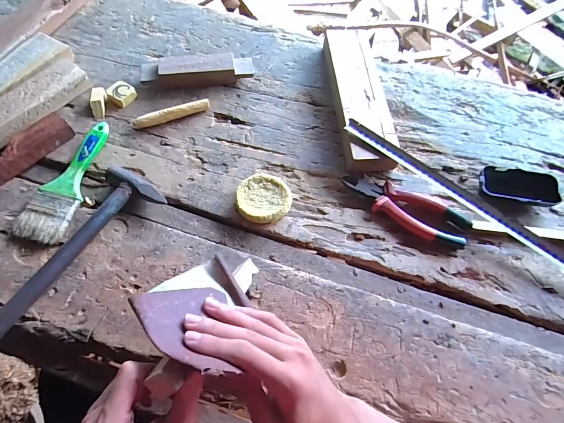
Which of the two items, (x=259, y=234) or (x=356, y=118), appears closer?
(x=259, y=234)

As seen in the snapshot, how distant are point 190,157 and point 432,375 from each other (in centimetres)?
43.6

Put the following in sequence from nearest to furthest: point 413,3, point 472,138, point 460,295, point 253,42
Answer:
point 460,295
point 472,138
point 253,42
point 413,3

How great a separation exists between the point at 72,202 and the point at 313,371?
38.2 centimetres

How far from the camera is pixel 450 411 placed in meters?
0.346

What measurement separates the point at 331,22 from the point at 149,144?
1004 mm

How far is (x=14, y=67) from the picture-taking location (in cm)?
51.1

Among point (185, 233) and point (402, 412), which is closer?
point (402, 412)

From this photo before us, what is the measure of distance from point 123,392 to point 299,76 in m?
0.535

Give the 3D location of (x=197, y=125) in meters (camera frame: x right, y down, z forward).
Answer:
(-0.139, -0.141, 0.519)

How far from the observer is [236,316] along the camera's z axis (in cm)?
29.3

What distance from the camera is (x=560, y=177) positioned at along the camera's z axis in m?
0.508

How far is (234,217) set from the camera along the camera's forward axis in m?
0.451

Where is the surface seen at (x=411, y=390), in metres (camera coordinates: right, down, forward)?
(0.145, 0.200, 0.355)

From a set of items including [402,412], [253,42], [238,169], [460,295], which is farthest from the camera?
[253,42]

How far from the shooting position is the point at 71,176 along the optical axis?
17.46 inches

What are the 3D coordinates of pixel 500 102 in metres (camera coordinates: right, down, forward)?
(0.396, -0.198, 0.574)

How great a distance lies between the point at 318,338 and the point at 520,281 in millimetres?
285

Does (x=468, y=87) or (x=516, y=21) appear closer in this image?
(x=468, y=87)

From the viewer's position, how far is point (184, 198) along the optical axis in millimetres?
458

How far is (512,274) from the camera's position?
0.427 m

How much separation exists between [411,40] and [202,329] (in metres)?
1.417

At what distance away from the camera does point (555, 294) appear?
0.416 m
